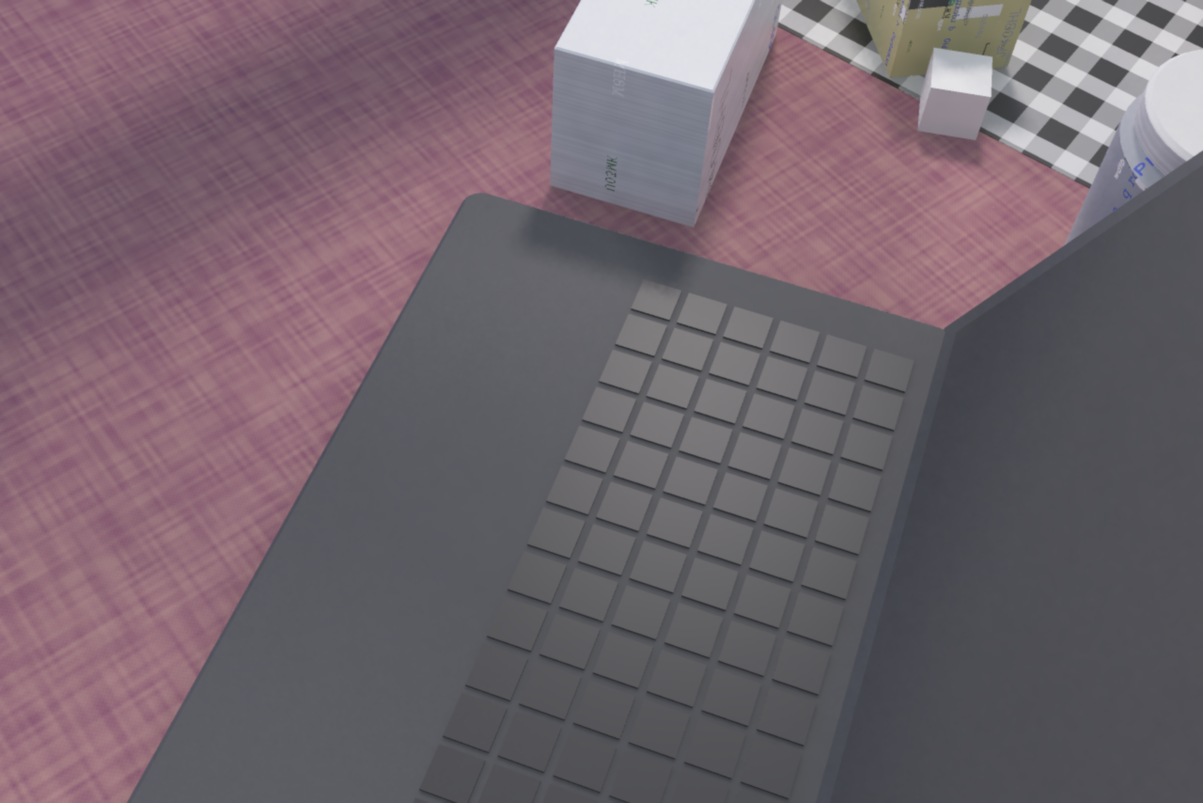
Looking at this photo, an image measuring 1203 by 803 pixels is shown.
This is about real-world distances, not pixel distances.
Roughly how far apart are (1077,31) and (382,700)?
467mm

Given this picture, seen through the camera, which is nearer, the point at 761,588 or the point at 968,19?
the point at 761,588

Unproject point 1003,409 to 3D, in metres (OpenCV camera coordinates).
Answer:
(0.137, 0.003, 0.508)

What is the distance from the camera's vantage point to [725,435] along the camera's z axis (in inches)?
21.80

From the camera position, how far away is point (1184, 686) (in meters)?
0.350

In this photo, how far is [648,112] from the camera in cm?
58.6

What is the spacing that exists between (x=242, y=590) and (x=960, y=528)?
24.7 centimetres

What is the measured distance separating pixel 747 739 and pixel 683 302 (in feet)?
0.602

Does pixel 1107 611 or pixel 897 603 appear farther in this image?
pixel 897 603

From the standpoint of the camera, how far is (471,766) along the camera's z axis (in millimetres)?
475

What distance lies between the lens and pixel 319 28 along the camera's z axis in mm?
690

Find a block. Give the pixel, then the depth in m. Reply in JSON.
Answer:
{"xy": [955, 93], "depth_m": 0.649}

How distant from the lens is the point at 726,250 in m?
0.624

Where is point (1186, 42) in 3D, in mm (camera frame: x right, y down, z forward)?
(281, -172, 714)

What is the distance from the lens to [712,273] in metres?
0.601

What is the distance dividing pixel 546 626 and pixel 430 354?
123mm

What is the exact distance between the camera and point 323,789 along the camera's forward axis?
46.9cm

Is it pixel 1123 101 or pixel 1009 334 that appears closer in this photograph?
pixel 1009 334
